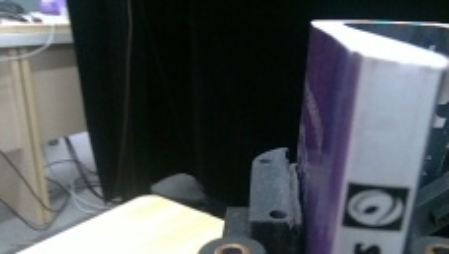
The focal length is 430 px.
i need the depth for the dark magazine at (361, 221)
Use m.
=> 0.05 metres
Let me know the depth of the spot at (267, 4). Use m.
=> 1.29 metres
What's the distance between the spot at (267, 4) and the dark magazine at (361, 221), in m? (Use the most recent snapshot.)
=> 1.29 metres
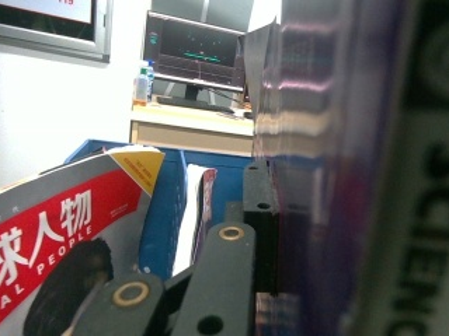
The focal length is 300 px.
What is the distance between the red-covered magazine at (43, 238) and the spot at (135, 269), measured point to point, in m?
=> 0.15 metres
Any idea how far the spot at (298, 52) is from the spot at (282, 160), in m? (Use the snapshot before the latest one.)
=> 1.18 metres
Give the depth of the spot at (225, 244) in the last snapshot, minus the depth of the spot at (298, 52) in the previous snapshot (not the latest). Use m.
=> -1.18 metres
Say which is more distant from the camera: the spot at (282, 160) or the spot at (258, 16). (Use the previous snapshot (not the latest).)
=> The spot at (258, 16)
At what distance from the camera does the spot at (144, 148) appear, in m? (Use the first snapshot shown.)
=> 1.52 metres
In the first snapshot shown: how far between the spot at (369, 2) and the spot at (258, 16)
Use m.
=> 0.36 metres
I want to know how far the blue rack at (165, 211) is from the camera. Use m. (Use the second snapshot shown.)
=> 0.31 metres
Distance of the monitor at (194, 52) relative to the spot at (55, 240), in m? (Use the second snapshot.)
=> 1.71 metres
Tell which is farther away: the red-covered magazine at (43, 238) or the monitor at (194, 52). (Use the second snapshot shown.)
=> The monitor
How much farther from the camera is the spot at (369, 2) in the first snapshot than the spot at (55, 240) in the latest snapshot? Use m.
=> 0.86 metres
